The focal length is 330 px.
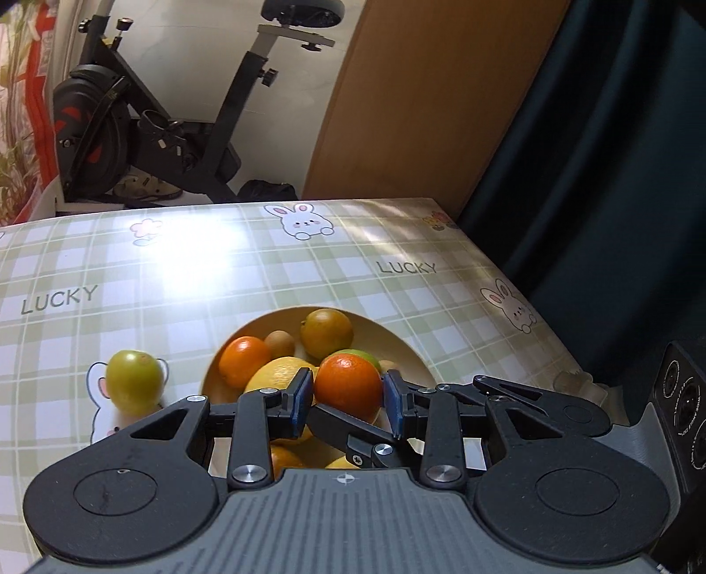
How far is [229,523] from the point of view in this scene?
4.5 centimetres

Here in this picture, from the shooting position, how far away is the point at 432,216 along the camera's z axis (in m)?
0.549

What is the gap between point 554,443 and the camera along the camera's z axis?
0.204ft

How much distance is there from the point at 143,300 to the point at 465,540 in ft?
1.005

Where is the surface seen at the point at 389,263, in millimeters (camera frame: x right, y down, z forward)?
(52, -43, 409)

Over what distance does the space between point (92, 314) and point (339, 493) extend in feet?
0.950

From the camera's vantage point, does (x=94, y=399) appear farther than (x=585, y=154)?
No

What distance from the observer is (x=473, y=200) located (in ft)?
1.958

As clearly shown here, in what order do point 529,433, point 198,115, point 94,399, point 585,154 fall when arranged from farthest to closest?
1. point 198,115
2. point 585,154
3. point 94,399
4. point 529,433

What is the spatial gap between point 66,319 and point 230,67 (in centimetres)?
110.5

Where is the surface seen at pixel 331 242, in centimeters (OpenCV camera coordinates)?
(-1.9, -6.9, 40.5)

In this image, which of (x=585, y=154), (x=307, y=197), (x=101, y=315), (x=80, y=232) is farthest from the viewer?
(x=307, y=197)

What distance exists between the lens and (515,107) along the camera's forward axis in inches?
18.00

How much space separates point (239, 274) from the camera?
1.059 ft

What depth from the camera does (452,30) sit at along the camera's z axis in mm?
377

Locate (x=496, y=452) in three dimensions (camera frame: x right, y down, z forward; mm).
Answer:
(40, 41, 75)

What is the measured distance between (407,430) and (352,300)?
9.63 inches

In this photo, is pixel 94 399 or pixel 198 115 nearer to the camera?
pixel 94 399

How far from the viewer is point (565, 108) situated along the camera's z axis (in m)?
0.397

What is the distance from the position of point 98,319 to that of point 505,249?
62.4 cm

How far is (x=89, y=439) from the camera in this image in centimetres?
16.8

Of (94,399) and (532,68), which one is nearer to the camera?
(94,399)

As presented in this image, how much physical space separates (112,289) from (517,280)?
60.8cm
